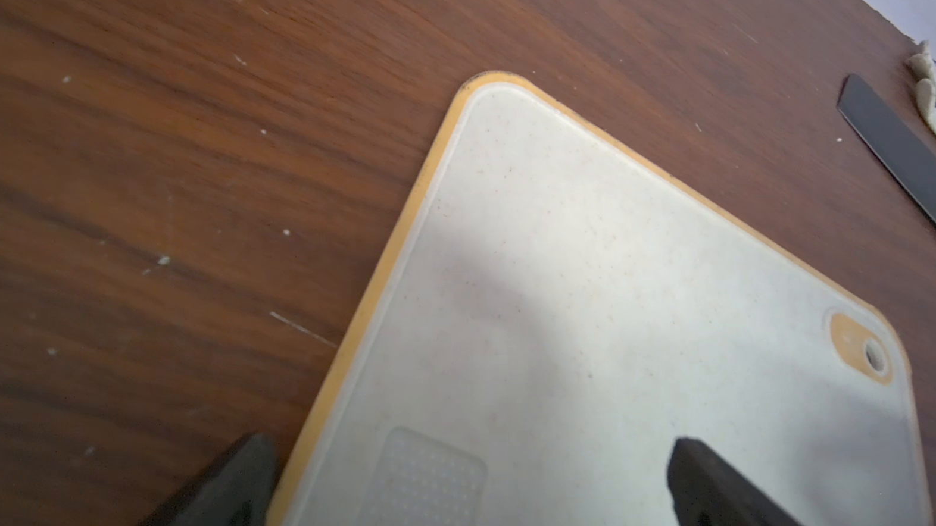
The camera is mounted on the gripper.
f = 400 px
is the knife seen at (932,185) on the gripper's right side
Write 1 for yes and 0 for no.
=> 1
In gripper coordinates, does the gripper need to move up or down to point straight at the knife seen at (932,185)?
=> down
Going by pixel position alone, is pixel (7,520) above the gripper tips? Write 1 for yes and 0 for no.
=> 0
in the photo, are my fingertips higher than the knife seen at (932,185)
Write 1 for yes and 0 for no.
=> 0
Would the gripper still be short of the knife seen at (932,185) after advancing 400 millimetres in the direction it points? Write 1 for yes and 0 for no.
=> 0
